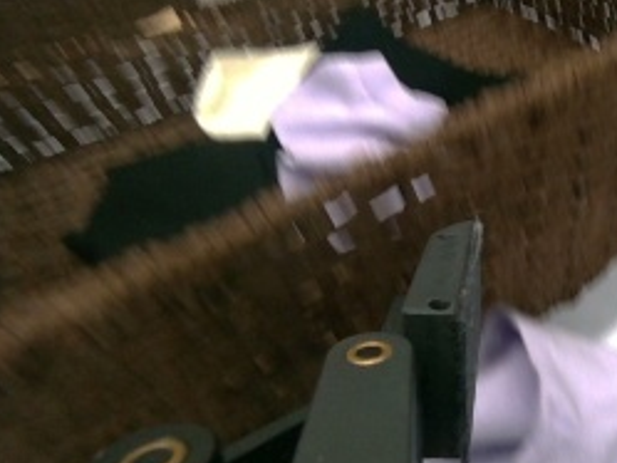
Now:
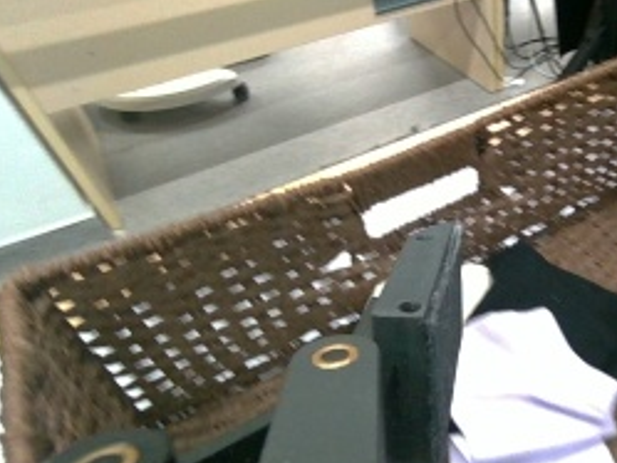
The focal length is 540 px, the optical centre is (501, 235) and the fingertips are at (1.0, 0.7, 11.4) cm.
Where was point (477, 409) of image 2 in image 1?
[310, 139]
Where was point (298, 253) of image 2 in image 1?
[110, 0]
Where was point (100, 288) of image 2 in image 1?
out of view
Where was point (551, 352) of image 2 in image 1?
[383, 88]
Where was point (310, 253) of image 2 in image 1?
[128, 3]
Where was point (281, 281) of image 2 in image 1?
[97, 31]
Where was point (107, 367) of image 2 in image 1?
out of view
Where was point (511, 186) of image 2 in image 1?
out of view
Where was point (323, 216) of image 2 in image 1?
out of view
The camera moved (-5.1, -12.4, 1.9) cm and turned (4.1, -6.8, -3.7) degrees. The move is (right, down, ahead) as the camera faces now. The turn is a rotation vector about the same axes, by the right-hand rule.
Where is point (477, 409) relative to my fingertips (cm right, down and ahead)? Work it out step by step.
Match in image 1: (310, 139)
Lens distortion: small
Without the rotation = (310, 139) rotated by (-4.1, 6.8, 3.7) degrees = (386, 171)
Shift in y = 171 - 409 = -238 px
Pixels from centre = 171 - 235 = -64 px
Depth = (focal length · move down - pixels from centre · move ahead) / shift = (540 · (-12.4) - (-64) · 1.9) / (-238) = (-6696 - (-121.6)) / (-238) = -6574.4 / (-238) = 27.6 cm
Right of the camera = (x - centre x) · depth / focal length = (477 - 501) · 27.6 / 540 = -1.2 cm
Down from the camera = (y - centre y) · depth / focal length = (409 - 235) · 27.6 / 540 = 8.9 cm
Offset = (right, down, depth) - fingertips = (-1.2, 8.9, 27.6) - (1.0, 0.7, 11.4) = (-2.2, 8.2, 16.2) cm
Between the fingers? no
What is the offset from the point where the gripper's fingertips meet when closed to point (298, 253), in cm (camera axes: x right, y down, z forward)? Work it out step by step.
Match in image 1: (110, 0)
Lens distortion: small
Without the rotation = (110, 0) rotated by (-4.1, 6.8, 3.7) degrees = (222, 39)
Shift in y = 39 - 253 = -214 px
Pixels from centre = 39 - 235 = -196 px
Depth = (focal length · move down - pixels from centre · move ahead) / shift = (540 · (-12.4) - (-196) · 1.9) / (-214) = (-6696 - (-372.4)) / (-214) = -6323.6 / (-214) = 29.5 cm
Right of the camera = (x - centre x) · depth / focal length = (298 - 501) · 29.5 / 540 = -11.1 cm
Down from the camera = (y - centre y) · depth / focal length = (253 - 235) · 29.5 / 540 = 1.0 cm
Offset = (right, down, depth) - fingertips = (-11.1, 1.0, 29.5) - (1.0, 0.7, 11.4) = (-12.1, 0.3, 18.1) cm
Between the fingers? no
